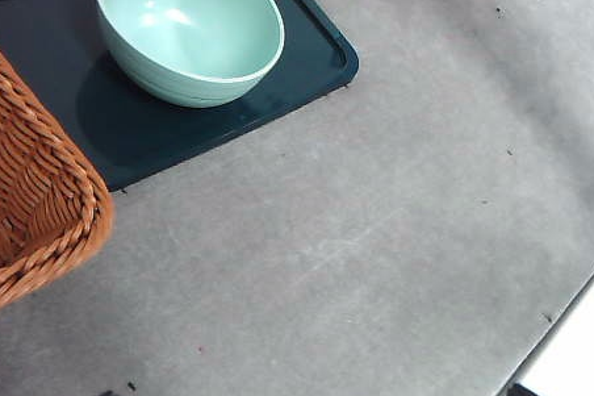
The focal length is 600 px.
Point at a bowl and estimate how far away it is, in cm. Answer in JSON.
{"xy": [191, 21], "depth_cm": 44.0}
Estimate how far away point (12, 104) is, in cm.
29.8
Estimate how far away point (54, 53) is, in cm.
39.1
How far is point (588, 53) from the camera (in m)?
0.684
